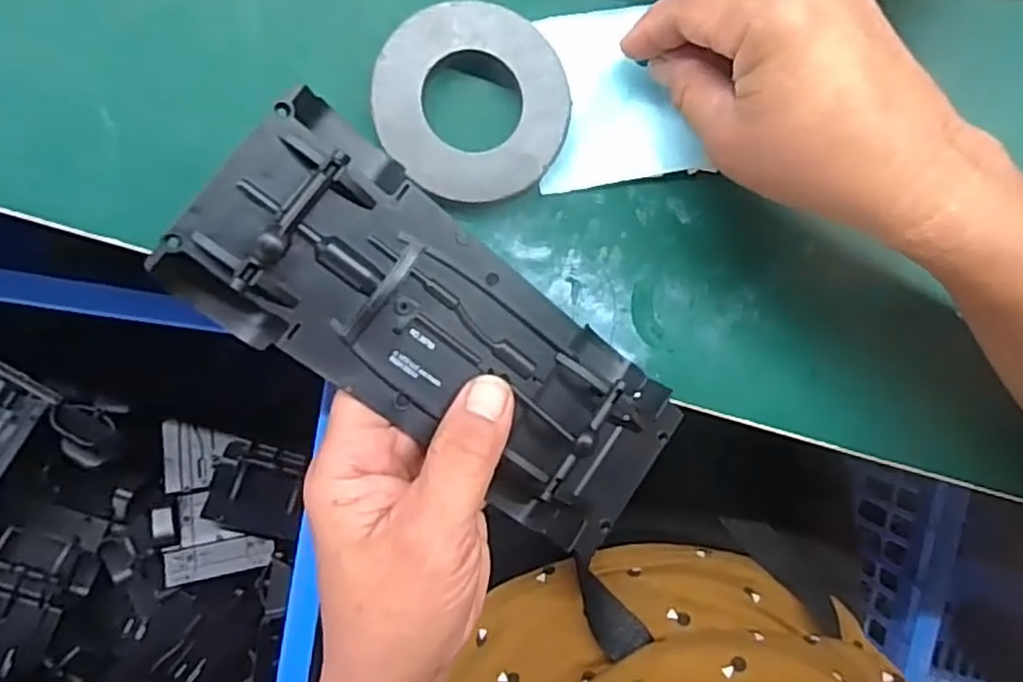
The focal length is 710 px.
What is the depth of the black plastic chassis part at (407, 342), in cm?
25.6
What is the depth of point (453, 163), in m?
0.276
